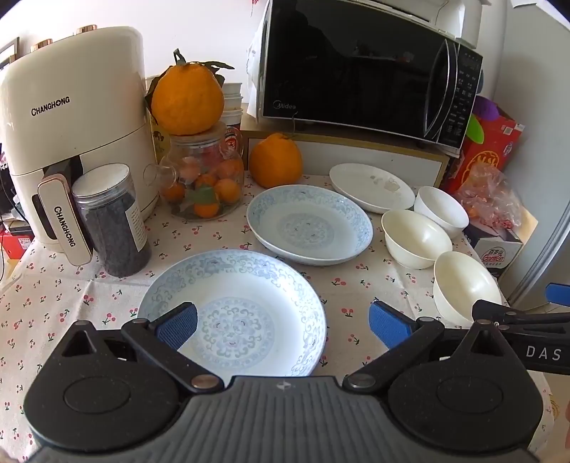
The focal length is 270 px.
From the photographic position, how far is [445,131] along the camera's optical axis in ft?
1.45

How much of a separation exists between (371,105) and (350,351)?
0.41 metres

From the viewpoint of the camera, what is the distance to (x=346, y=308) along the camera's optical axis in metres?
0.28

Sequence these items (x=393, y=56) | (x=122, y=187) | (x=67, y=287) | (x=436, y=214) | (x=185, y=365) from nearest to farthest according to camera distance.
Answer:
1. (x=185, y=365)
2. (x=122, y=187)
3. (x=67, y=287)
4. (x=393, y=56)
5. (x=436, y=214)

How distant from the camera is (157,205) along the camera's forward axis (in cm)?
38.9

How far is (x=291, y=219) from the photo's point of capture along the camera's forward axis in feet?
1.27

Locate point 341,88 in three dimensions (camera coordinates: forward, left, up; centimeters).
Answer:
(39.7, -10.3, 26.6)

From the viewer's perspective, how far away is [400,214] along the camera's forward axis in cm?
37.6

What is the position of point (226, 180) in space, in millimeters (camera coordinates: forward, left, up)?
(374, 81, 89)

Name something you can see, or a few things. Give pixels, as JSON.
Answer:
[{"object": "glass jar", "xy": [203, 182]}]

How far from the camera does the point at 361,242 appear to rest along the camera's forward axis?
34.6 centimetres

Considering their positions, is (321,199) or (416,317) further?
(321,199)

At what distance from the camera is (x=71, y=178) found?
8.39 inches

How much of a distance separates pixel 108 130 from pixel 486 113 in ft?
2.34

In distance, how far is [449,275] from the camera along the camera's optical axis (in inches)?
12.05

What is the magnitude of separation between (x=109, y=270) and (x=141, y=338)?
0.25 metres

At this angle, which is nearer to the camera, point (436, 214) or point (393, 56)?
point (393, 56)

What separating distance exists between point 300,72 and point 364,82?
0.12 m
